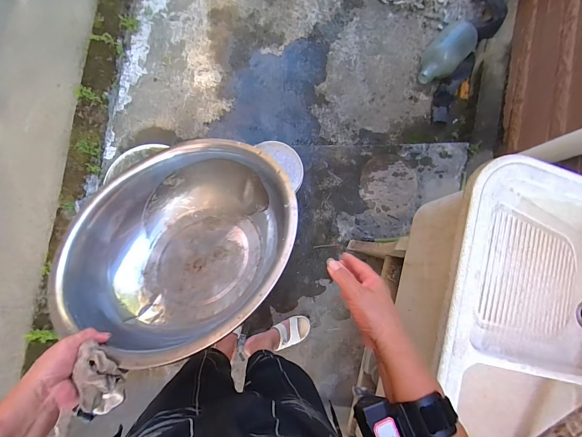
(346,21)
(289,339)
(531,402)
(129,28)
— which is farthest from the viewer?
(346,21)

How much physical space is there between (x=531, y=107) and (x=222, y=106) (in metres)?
1.342

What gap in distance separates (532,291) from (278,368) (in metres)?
0.581

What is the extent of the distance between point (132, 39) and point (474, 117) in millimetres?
1623

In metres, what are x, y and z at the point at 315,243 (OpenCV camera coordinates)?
(0.102, 0.104, 1.222)

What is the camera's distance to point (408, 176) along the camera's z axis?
1313 millimetres

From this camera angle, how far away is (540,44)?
51.24 inches

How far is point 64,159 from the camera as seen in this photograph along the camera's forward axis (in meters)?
1.249

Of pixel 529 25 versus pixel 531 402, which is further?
pixel 529 25

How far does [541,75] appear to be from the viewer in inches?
49.59

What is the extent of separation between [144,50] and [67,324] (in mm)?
1315

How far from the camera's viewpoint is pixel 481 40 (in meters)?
1.508

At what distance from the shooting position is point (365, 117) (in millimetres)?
1442

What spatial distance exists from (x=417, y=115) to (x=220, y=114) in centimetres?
96.7

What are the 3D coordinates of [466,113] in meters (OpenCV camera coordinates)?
(0.880, -0.528, 1.484)

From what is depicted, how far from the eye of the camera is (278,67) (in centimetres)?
140.1

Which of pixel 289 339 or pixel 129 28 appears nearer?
pixel 289 339

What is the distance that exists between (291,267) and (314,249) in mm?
120

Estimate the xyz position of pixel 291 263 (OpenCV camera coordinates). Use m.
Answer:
(0.001, 0.182, 1.210)

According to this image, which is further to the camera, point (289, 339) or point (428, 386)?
point (289, 339)

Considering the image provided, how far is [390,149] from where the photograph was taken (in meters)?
1.318

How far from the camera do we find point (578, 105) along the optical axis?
1051 mm

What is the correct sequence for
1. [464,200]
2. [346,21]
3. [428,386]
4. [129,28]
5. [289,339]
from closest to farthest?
[428,386] → [464,200] → [289,339] → [129,28] → [346,21]
